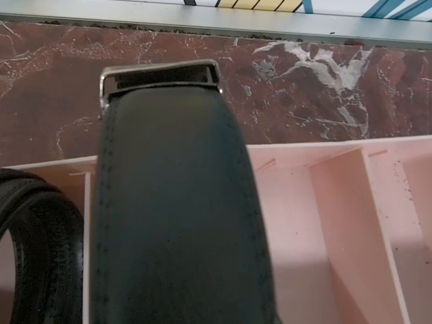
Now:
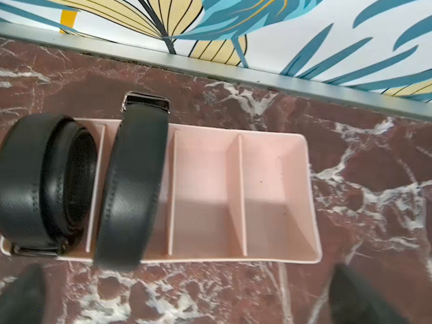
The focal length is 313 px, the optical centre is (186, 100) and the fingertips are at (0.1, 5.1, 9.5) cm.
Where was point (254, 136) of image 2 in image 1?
[395, 147]
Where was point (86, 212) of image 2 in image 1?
out of view
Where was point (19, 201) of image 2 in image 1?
out of view
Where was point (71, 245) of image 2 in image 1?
out of view
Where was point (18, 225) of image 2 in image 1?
out of view
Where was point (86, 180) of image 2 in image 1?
[70, 285]
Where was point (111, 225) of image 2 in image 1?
out of view
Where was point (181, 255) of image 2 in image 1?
out of view
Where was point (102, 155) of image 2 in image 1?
[89, 233]
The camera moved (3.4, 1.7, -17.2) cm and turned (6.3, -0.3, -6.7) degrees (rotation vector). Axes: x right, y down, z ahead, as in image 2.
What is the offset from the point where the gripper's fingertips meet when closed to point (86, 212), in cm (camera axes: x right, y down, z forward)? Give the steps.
Same point in image 1: out of view, so can't triangulate
Depth by eye: about 30.5 cm
Right of the camera: about -9.7 cm
Down from the camera: about 10.2 cm
Offset = (right, down, depth) - fingertips = (-9.7, 10.2, 30.5) - (0.1, 5.1, 9.5) = (-9.8, 5.1, 21.0) cm
Would closing now pinch that exact spot? no
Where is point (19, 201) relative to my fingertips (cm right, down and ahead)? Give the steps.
Same point in image 1: out of view, so can't triangulate
Depth by eye: about 22.9 cm
Right of the camera: about -12.2 cm
Down from the camera: about 6.9 cm
Offset = (right, down, depth) - fingertips = (-12.2, 6.9, 22.9) - (0.1, 5.1, 9.5) = (-12.3, 1.8, 13.4) cm
Would closing now pinch that exact spot? no
